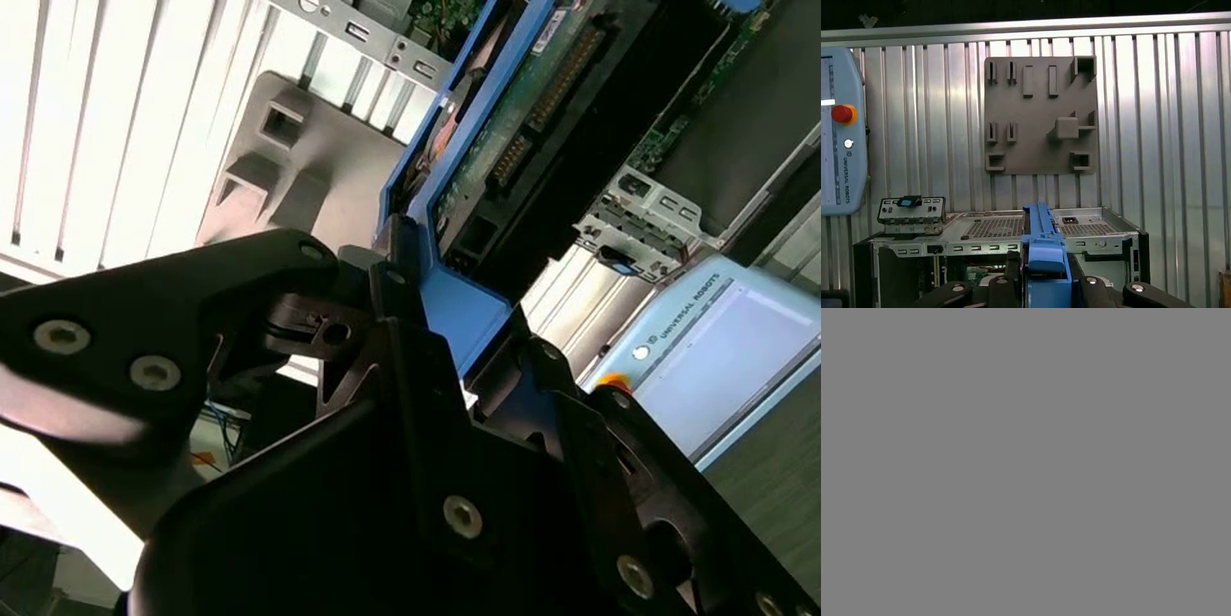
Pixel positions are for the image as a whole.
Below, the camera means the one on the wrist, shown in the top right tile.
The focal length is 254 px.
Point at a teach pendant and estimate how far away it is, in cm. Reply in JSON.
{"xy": [841, 128], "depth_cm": 43.4}
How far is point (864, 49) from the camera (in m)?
0.481
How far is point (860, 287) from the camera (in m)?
0.305
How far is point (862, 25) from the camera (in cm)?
127.1
